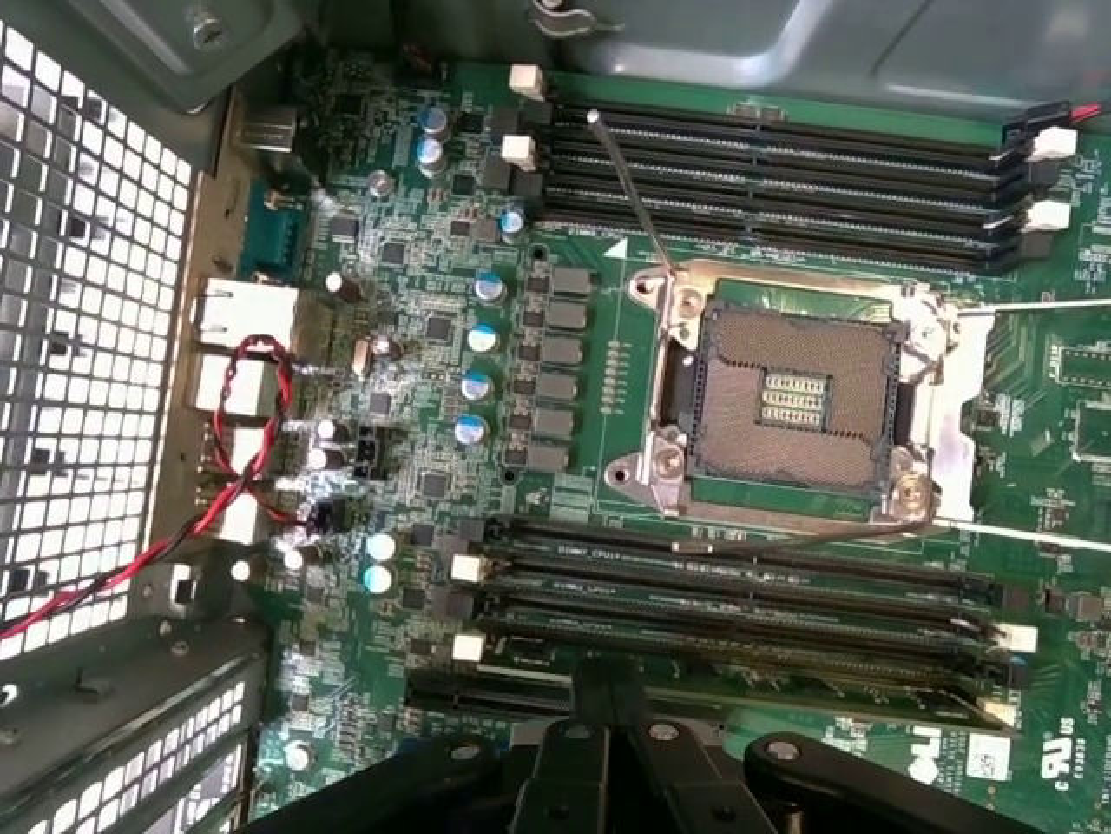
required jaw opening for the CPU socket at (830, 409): 8.7 centimetres
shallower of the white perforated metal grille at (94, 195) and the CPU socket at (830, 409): the white perforated metal grille
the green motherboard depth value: 20.5 centimetres
